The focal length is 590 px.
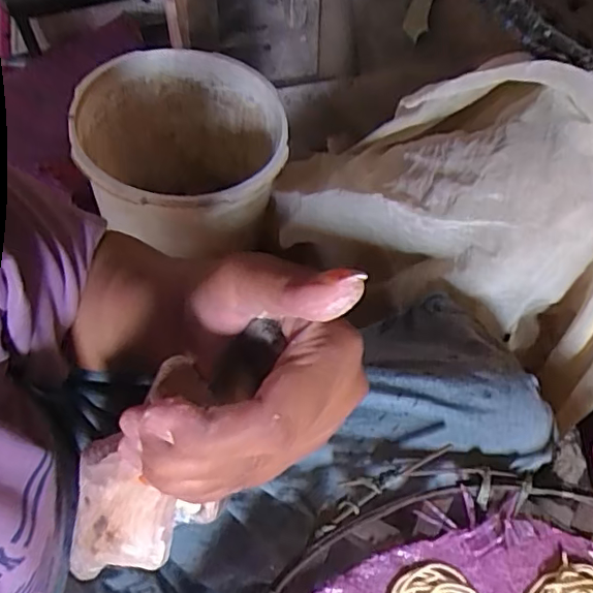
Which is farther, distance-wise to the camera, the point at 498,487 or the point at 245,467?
the point at 498,487

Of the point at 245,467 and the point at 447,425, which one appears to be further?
the point at 447,425

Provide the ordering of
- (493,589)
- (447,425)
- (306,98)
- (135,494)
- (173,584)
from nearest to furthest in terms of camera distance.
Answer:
(135,494) → (493,589) → (447,425) → (173,584) → (306,98)

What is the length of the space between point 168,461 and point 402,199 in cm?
41.8

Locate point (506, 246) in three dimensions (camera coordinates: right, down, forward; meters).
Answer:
(0.176, -0.042, 0.495)

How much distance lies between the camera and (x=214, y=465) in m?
0.20

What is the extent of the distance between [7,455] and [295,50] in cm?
95.1

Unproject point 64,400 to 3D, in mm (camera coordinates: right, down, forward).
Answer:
(-184, 82, 470)

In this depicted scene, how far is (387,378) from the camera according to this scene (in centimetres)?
42.7

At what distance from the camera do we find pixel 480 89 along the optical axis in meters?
0.56

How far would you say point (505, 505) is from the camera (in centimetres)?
38.7

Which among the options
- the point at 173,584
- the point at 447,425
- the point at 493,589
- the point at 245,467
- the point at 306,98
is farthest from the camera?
the point at 306,98

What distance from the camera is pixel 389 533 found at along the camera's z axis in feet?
1.26

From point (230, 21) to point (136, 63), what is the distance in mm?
385

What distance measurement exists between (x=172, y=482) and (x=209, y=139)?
657 mm

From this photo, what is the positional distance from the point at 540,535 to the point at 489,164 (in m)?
0.29

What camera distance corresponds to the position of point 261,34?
1.04 meters

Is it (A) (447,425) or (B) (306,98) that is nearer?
(A) (447,425)

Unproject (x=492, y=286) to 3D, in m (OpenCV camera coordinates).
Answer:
(0.172, -0.009, 0.522)

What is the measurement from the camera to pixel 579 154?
47.9cm

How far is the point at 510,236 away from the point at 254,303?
0.35m

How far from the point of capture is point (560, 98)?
1.614 feet

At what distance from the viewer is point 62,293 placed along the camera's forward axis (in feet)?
1.12
